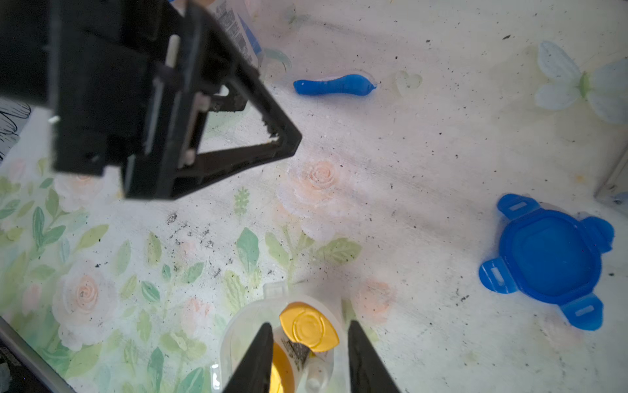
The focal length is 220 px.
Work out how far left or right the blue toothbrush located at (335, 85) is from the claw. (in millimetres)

33 millimeters right.

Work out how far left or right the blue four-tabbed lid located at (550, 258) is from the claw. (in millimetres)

241 millimeters right.

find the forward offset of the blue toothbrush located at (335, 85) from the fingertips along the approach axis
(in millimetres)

260 millimeters.

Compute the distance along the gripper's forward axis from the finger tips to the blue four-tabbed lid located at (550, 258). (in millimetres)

114 millimeters.

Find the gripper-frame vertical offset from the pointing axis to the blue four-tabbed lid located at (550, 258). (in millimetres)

54 millimeters down.

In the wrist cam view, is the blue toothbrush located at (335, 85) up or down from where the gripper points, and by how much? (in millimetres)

90 millimeters up.

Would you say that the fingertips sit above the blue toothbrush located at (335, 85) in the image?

No.

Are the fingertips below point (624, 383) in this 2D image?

No.

